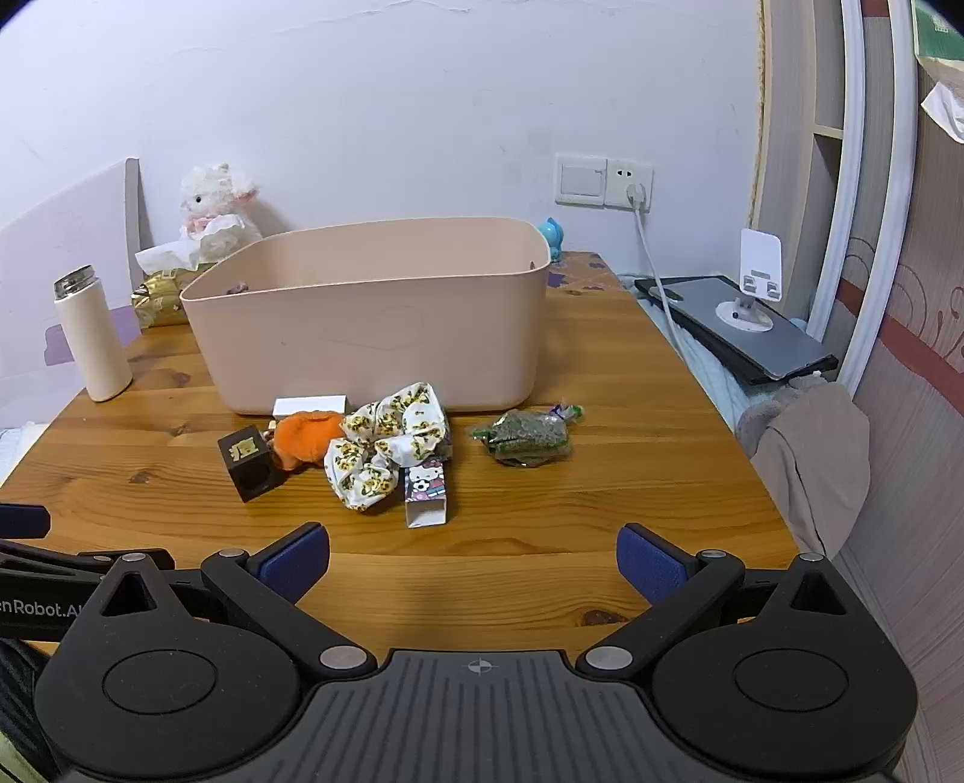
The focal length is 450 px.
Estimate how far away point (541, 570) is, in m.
0.236
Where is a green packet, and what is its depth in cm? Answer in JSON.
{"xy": [524, 439], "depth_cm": 28.9}
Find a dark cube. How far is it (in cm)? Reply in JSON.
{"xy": [250, 465], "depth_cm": 26.7}
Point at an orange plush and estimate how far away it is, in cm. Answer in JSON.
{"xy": [303, 443], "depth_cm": 28.5}
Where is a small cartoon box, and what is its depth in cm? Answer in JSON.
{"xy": [425, 492], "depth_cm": 25.3}
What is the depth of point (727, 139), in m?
0.606
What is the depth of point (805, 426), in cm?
45.0
